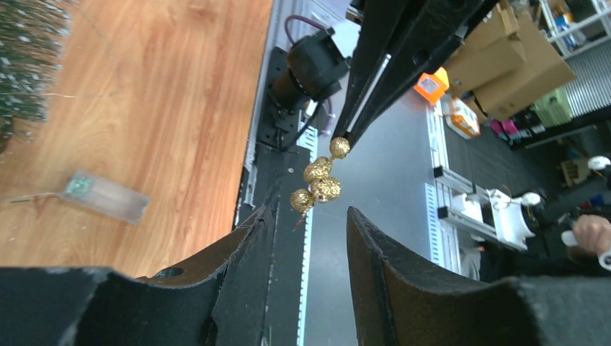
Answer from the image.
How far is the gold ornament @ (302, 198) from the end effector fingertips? About 3.2 cm straight-line.
